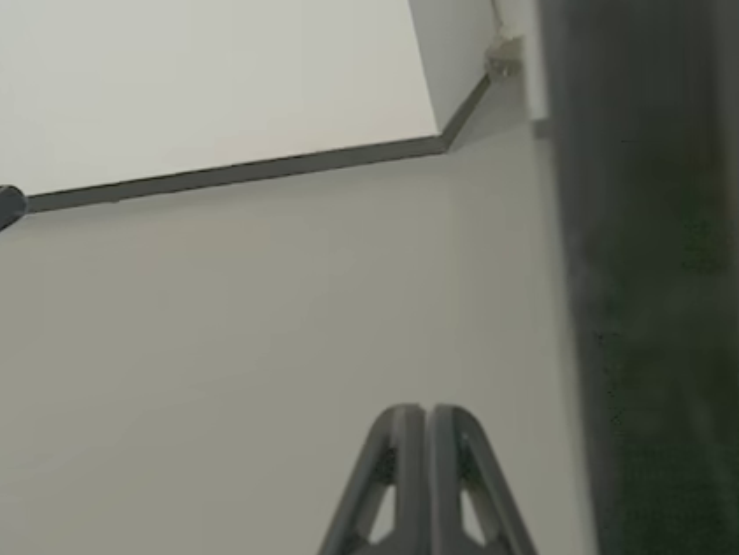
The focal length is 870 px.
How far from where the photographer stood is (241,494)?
843 mm

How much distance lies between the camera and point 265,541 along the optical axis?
770 mm

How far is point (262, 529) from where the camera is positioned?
785mm

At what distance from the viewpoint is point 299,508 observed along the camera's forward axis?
0.810 m
